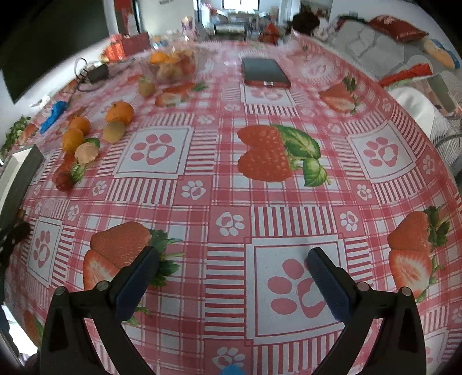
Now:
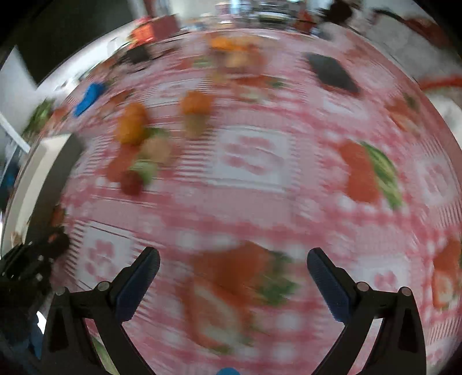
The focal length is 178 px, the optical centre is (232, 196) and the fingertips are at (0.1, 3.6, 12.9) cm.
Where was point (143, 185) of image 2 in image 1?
[74, 183]
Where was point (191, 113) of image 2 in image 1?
[112, 122]
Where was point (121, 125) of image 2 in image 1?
[65, 137]
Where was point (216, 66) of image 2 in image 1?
[152, 80]
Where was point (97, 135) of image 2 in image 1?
[53, 148]
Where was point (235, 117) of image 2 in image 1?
[151, 121]
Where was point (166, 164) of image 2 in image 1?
[93, 165]
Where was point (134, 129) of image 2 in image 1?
[75, 139]
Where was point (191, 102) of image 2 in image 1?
[113, 112]
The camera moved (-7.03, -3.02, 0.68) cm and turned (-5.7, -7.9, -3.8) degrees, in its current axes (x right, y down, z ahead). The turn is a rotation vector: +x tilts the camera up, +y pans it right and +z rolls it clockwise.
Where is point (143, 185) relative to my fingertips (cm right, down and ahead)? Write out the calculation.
In image 1: (74, 183)
Lens distortion: too large to triangulate
Depth ≈ 15.5 cm
Right of the camera ≈ -8.6 cm
Down from the camera ≈ -1.1 cm
Offset = (right, down, depth) − fingertips = (-8.6, -1.1, 15.5) − (0.1, 3.6, 12.9) = (-8.7, -4.7, 2.6) cm
Between the fingers? no
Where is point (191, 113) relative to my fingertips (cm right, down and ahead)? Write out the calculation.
In image 1: (112, 122)
Lens distortion: too large to triangulate
Depth ≈ 15.9 cm
Right of the camera ≈ -4.0 cm
Down from the camera ≈ -8.2 cm
Offset = (right, down, depth) − fingertips = (-4.0, -8.2, 15.9) − (0.1, 3.6, 12.9) = (-4.1, -11.8, 3.0) cm
Between the fingers? no
